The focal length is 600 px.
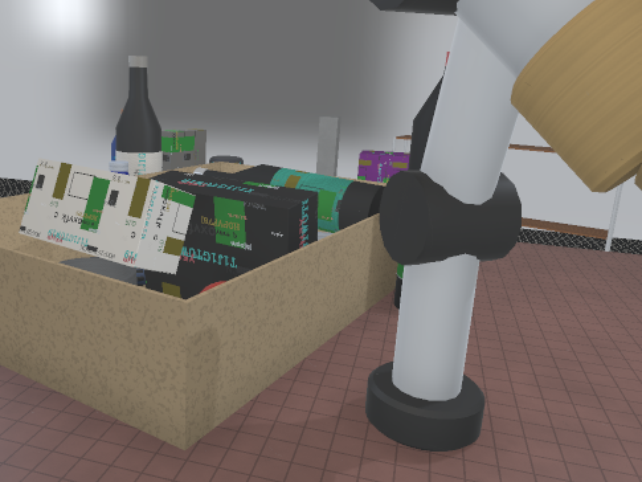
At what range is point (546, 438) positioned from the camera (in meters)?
0.519

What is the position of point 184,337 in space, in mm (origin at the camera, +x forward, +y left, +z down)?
(423, 99, 69)

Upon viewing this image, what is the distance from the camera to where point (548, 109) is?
0.822 feet

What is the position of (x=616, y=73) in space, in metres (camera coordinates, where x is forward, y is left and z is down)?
(0.230, -0.103, -0.060)

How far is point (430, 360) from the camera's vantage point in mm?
481

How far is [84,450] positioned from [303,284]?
0.249 meters

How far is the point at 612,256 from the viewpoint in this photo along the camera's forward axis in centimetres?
110.3

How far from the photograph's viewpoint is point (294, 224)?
0.608 m

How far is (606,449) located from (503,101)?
29.6 centimetres

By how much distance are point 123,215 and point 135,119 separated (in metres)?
0.429

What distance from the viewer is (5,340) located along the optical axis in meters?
0.528

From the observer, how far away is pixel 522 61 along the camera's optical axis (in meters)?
0.261

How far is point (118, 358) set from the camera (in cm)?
46.0

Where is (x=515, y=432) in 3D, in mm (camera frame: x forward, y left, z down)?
(523, -157, 158)

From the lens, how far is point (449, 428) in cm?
47.5
